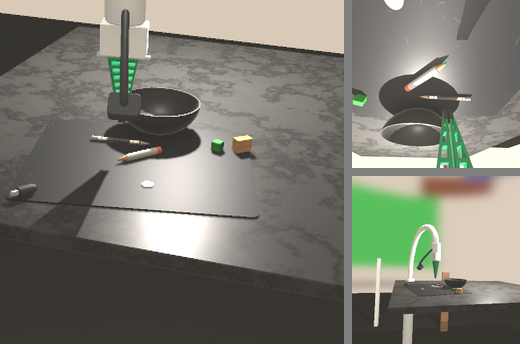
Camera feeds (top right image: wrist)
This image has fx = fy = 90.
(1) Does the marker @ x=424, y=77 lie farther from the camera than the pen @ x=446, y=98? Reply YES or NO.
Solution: NO.
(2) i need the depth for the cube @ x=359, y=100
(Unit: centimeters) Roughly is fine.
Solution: 19 cm.
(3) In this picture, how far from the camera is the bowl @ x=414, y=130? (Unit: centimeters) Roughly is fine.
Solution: 29 cm.
